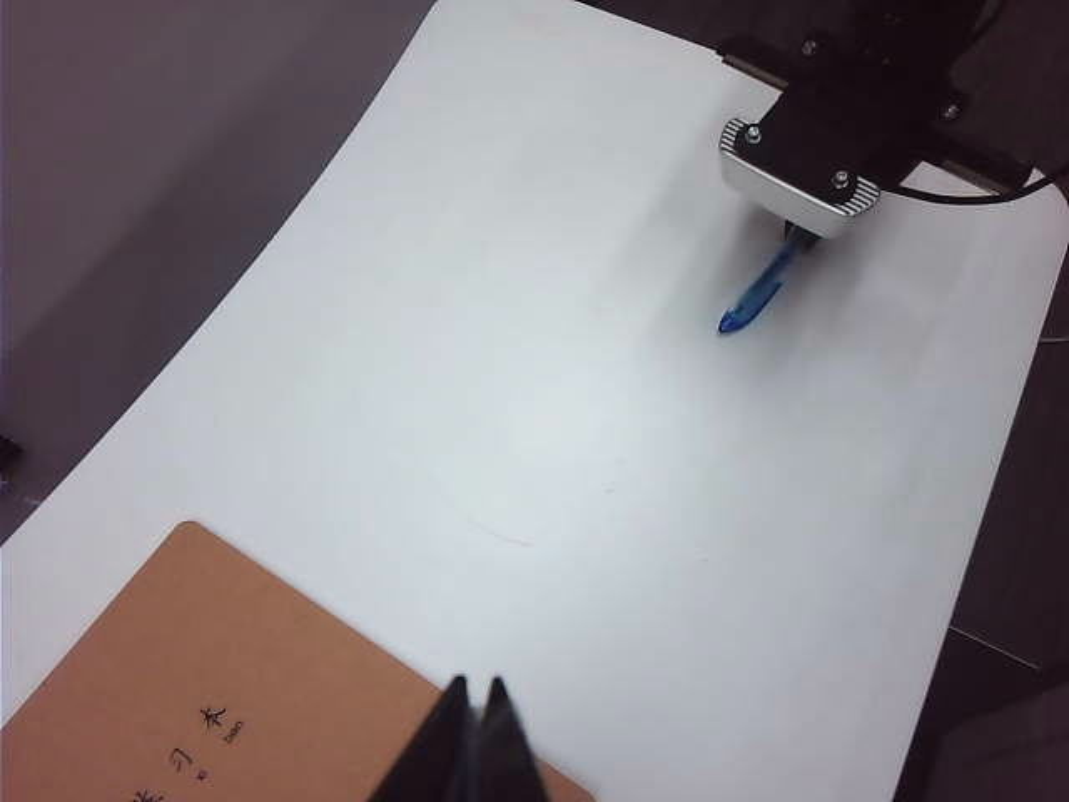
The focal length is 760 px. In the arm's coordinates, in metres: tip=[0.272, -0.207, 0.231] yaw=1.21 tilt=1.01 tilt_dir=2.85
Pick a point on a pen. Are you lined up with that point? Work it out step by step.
Pen: pixel (752, 298)
Spot straight below the gripper: (588, 790)
Offset right in the image: about 0.096 m
Offset up in the image: about 0.254 m
Image right, in the arm's axes = (cos(yaw), sin(yaw)) = (cos(1.21), sin(1.21)) = (0.353, 0.936)
Image up, in the arm's axes = (-sin(yaw), cos(yaw)) = (-0.936, 0.353)
Move = offset right * image right + offset up * image up = 0.096 * (0.353, 0.936) + 0.254 * (-0.936, 0.353) = (-0.204, 0.180) m
Goal = tip + move = (0.272, -0.207) + (-0.204, 0.180) = (0.068, -0.027) m
Length of the move = sqrt((-0.204)^2 + 0.180^2) = 0.272 m
Lined up (within 0.02 m)? 0.272 >= 0.02, so no
